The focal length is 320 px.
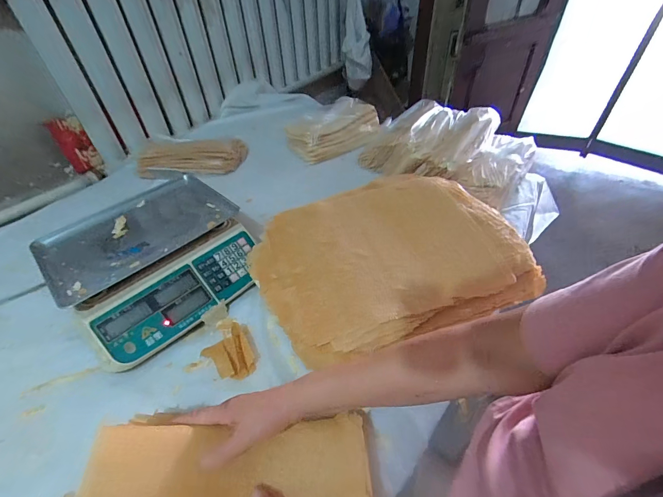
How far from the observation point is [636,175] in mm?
1852

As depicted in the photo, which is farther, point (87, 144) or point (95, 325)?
point (87, 144)

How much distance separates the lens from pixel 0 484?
1.397 feet

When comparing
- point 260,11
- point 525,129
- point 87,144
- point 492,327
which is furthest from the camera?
point 525,129

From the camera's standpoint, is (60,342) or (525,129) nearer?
(60,342)

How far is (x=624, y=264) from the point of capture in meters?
0.26

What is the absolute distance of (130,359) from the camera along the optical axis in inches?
20.47

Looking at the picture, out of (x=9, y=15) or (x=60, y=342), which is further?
(x=9, y=15)

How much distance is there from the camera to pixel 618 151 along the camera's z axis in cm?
185.6

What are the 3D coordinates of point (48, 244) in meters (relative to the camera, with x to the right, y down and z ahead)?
(-0.538, -0.007, 0.613)

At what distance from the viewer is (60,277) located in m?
0.55

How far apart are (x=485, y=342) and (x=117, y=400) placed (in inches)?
21.17

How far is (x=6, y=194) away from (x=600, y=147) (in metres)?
2.68

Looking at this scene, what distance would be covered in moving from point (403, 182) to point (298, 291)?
335 millimetres

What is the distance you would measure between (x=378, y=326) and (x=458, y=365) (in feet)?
0.41

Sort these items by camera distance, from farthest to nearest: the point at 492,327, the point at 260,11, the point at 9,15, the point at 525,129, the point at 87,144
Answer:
the point at 525,129 > the point at 260,11 > the point at 87,144 > the point at 9,15 > the point at 492,327

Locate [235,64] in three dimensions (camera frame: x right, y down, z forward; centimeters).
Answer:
(-35.5, -68.3, 119.9)

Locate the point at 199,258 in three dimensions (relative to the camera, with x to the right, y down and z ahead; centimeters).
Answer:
(-24.6, 1.8, 60.2)

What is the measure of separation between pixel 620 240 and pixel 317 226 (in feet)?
5.17

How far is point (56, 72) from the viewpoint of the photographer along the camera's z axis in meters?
0.86

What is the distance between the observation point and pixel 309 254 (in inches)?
20.64

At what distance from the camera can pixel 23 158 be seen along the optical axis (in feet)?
2.93

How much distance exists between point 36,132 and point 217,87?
55.8cm
